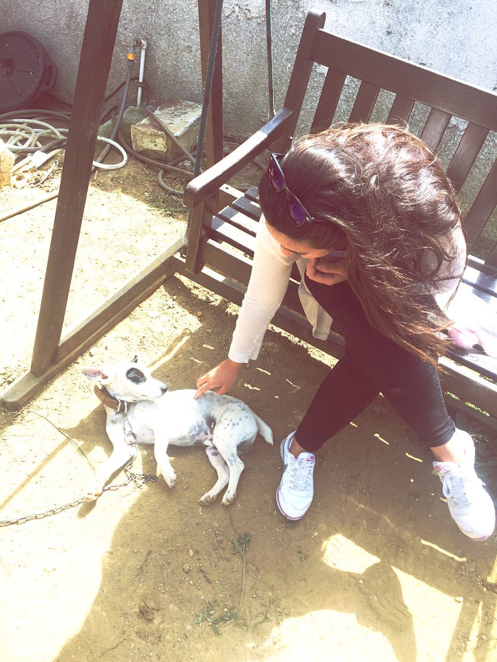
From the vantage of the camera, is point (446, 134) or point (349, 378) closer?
point (349, 378)

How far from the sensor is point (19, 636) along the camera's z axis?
1.63 m

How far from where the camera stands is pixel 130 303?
2.71m

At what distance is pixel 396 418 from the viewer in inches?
98.3

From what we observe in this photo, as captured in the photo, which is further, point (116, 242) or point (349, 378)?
point (116, 242)

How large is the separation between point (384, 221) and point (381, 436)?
54.3 inches

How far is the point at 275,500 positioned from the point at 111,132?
322cm

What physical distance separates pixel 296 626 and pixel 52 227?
8.59 ft

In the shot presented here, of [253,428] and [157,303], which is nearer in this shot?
[253,428]

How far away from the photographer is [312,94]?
3.72 m

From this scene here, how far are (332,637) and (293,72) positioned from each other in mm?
2313

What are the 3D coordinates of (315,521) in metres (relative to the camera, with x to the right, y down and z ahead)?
(0.27, 0.78, 2.06)

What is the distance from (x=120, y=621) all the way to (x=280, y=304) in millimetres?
1367

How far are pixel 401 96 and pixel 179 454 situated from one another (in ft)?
5.92

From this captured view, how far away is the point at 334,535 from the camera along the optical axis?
2.03m

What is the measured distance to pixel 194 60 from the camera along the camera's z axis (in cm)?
388

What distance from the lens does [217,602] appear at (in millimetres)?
1788

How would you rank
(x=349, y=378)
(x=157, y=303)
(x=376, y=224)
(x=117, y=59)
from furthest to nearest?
(x=117, y=59)
(x=157, y=303)
(x=349, y=378)
(x=376, y=224)

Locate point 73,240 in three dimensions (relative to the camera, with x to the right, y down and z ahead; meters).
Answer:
(-0.72, -0.37, 2.08)

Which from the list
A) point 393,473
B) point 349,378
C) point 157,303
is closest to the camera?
point 349,378

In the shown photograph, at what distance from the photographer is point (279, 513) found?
206 centimetres

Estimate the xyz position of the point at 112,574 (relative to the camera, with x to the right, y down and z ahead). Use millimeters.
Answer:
(-485, 869, 1800)

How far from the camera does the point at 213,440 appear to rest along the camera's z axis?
211 centimetres
